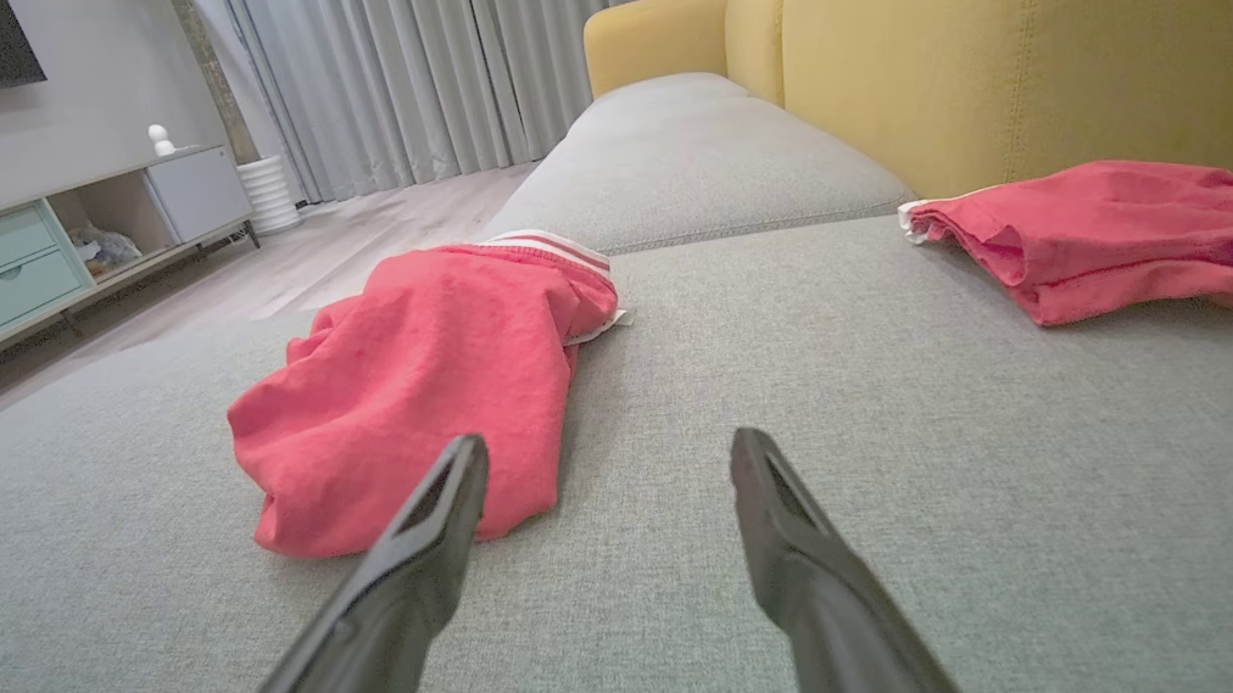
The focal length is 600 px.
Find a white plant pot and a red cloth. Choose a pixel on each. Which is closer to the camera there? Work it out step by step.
White plant pot: pixel (277, 217), depth: about 322.6 cm
Red cloth: pixel (434, 359), depth: about 23.8 cm
Compare the depths: 23.8 < 322.6
Closer to the camera: red cloth
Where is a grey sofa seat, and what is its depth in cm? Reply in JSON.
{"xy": [1094, 481], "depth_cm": 19.8}
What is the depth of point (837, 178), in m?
0.684
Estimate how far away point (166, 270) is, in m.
2.960
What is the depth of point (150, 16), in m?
2.843
